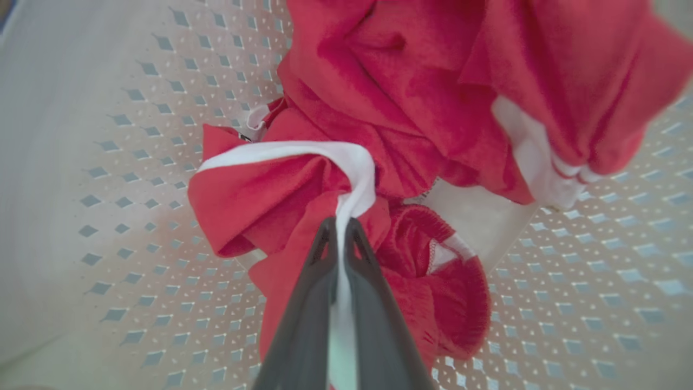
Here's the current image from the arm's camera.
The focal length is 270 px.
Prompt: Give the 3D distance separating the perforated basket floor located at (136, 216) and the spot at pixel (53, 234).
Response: 1.5 in

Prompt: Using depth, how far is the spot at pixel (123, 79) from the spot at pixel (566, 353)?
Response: 8.4 in

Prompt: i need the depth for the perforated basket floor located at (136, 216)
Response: 5.6 in

